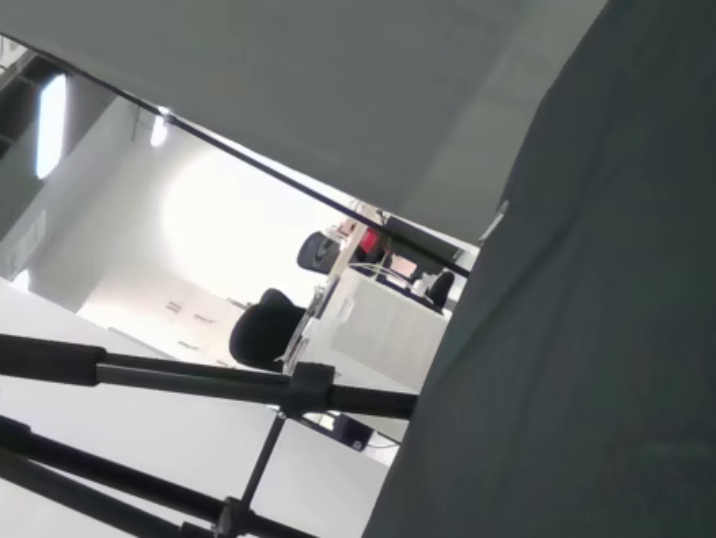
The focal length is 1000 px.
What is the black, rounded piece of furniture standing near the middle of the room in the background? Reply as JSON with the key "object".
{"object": "office chair"}
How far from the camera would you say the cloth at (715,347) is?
Around 0.9 feet.
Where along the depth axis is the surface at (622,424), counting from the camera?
1.0 feet or so.
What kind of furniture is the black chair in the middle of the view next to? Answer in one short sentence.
The black chair is next to a desk.
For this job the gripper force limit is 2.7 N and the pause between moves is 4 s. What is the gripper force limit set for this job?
2.7 N
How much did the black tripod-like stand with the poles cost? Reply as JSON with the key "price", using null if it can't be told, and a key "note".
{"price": null, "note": "The price can't be told from the photo."}
